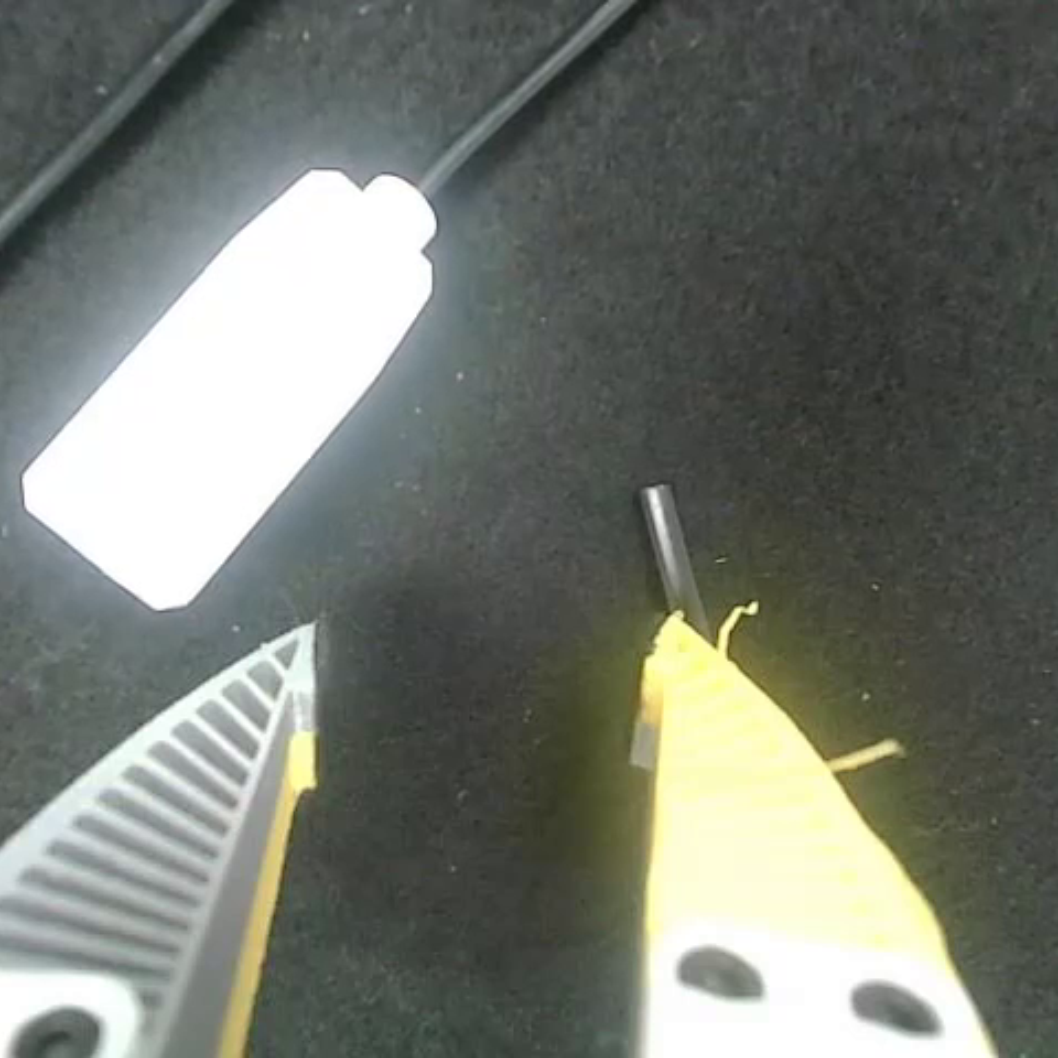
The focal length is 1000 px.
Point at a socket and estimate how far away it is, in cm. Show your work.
Position in the image: (223, 422)
Endpoints: (87, 558), (417, 188)
Size in pixels = √((417 - 87)² + (558 - 188)²) = 496 px
Real size ≈ 5.5 cm
Depth = focal length · real size / size in pixels = 1000 · 5.5 / 496 = 11.1 cm
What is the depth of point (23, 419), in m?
0.128
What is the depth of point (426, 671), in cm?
14.4
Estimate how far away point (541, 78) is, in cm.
13.1
